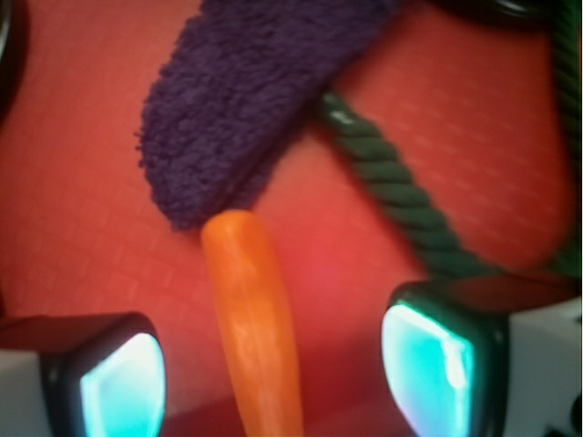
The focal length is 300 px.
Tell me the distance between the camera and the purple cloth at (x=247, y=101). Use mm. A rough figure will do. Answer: 74 mm
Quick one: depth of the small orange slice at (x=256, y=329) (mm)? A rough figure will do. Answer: 68 mm
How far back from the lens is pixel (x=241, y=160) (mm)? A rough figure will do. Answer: 75 mm
